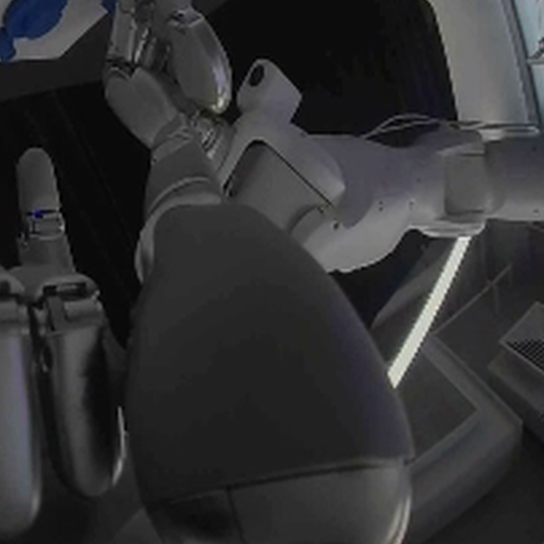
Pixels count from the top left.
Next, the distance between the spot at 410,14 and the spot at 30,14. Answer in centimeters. 194.7
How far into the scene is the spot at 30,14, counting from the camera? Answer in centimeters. 21.0
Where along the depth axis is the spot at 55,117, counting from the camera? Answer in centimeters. 65.4
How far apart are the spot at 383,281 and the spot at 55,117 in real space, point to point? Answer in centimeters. 136.3
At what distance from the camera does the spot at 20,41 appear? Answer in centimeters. 25.7
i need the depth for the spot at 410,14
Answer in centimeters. 168.9
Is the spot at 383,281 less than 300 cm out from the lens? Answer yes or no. Yes.
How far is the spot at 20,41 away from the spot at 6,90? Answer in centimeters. 12.7
